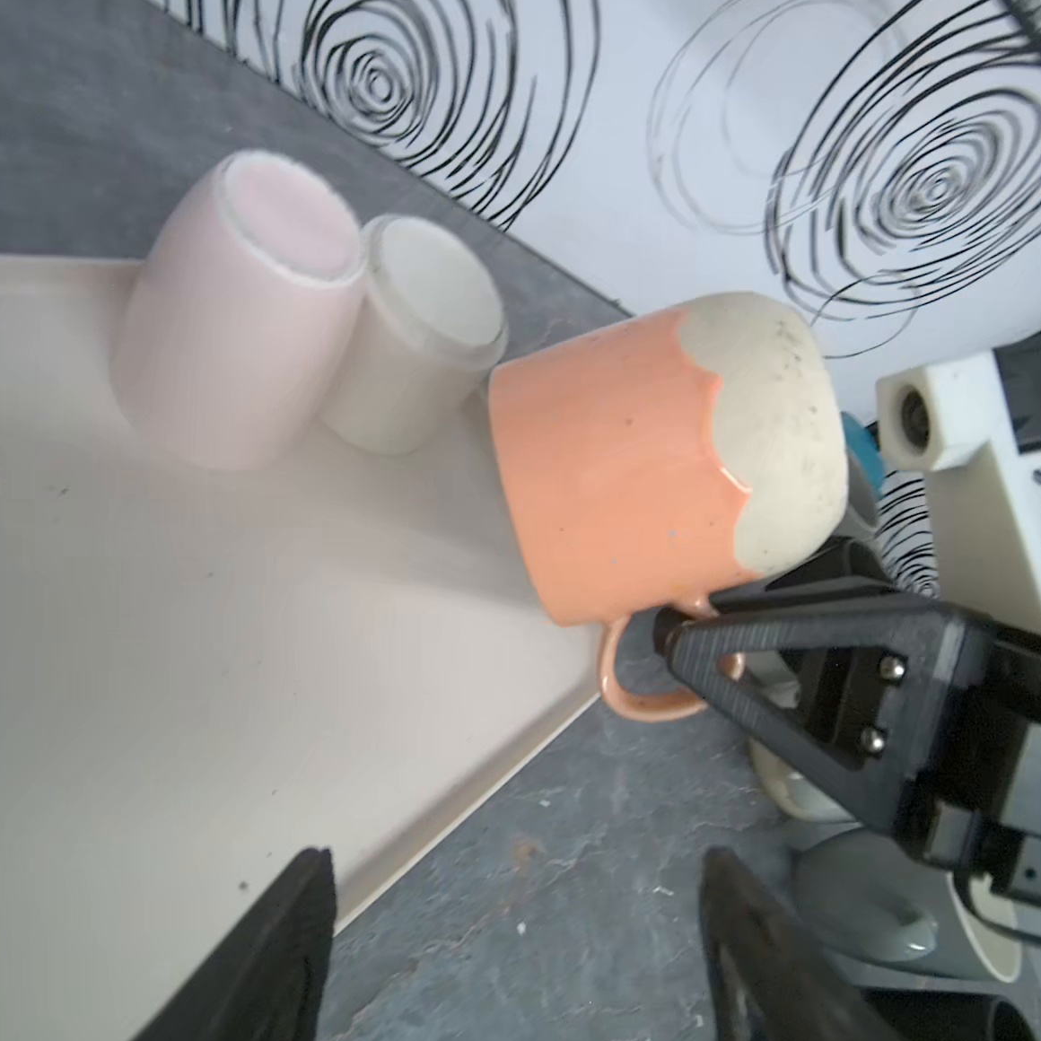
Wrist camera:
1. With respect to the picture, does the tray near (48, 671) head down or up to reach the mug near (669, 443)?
up
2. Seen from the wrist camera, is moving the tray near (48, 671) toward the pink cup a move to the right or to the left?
right
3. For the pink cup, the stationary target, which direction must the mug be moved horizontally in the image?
left
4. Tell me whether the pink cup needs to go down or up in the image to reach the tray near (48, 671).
down
